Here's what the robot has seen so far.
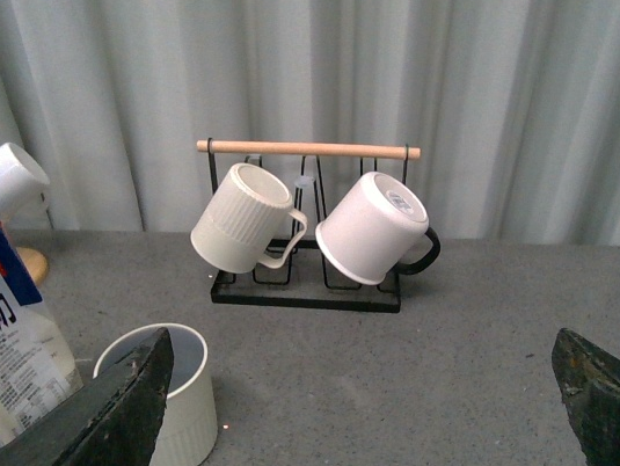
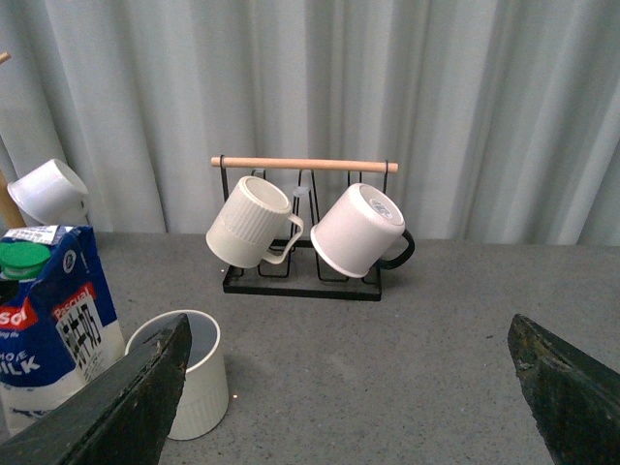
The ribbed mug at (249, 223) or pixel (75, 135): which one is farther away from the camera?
Pixel (75, 135), I'd say.

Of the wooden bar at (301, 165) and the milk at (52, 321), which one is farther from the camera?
That's the wooden bar.

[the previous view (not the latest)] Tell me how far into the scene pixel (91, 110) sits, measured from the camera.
That's 23.8 inches.

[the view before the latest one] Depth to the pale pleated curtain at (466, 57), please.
Its depth is about 23.3 inches.

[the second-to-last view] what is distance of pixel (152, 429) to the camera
It's roughly 3.5 inches from the lens.

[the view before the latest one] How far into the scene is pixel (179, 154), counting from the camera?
I'd say 25.4 inches.

